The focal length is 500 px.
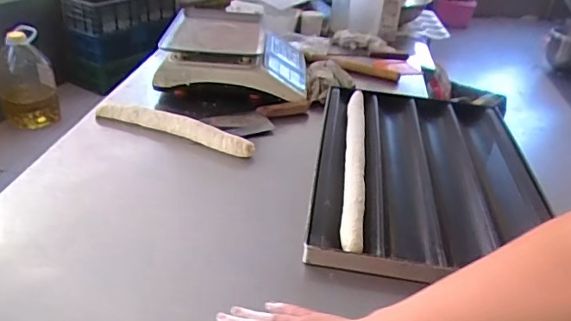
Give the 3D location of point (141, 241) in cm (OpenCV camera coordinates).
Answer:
(-21.4, 12.0, 74.0)

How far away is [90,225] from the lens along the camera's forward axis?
76.2 centimetres

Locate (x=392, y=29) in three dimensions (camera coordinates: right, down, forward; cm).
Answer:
(38.4, -47.1, 179.1)

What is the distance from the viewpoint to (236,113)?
43.30 inches

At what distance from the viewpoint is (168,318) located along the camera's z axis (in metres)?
0.627

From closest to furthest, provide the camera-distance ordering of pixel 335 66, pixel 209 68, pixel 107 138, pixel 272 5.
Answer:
pixel 107 138 → pixel 209 68 → pixel 335 66 → pixel 272 5

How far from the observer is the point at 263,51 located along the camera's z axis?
1.199 m

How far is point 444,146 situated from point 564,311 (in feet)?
2.555

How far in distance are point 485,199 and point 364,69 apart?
1.570ft

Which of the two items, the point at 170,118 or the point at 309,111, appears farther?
the point at 309,111

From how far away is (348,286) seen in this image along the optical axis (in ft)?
2.376

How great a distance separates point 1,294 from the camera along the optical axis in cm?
65.1

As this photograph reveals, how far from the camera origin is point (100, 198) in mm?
819

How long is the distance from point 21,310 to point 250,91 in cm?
69.0

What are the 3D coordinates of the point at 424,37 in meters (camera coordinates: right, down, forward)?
(0.625, -0.552, 2.230)

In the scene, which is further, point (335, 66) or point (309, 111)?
point (335, 66)

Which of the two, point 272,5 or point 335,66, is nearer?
point 335,66

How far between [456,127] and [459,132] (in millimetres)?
15

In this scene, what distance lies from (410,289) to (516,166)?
71.5cm

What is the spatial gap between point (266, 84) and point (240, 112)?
101mm

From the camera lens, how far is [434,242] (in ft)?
2.505

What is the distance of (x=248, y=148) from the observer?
96.8 cm

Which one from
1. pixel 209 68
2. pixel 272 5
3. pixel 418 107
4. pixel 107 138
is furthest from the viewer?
pixel 272 5
